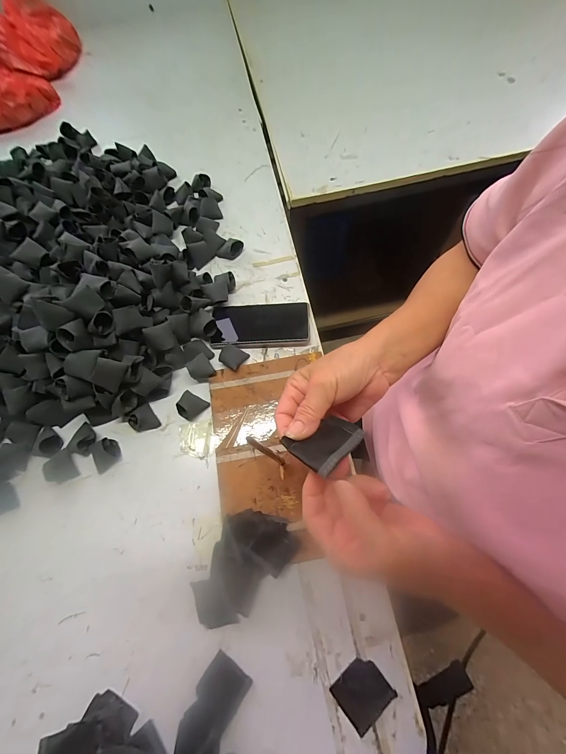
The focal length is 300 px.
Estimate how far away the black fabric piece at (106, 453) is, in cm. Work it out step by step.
Edges: (99, 440), (112, 467)
Physical size ≈ 4.3 cm
Size in the image = √((112 − 99)² + (467 − 440)²) = 30 px
Distance from the camera = focal length × physical size / size in the image = 300 × 4.3 / 30 = 43.0 cm
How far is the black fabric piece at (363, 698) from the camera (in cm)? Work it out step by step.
Edges: (344, 669), (380, 716)
Physical size ≈ 6.4 cm
Size in the image = √((380 − 344)² + (716 − 669)²) = 59 px
Distance from the camera = focal length × physical size / size in the image = 300 × 6.4 / 59 = 32.5 cm
